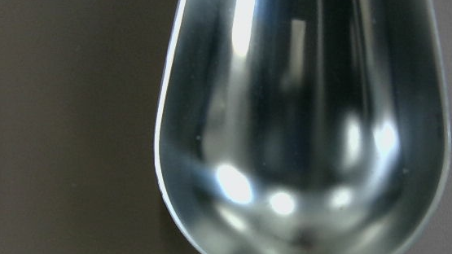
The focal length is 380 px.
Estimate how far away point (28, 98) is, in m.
0.165
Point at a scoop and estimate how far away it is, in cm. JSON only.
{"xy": [301, 141], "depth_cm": 14.7}
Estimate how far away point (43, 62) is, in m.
0.163
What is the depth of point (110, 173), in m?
0.168
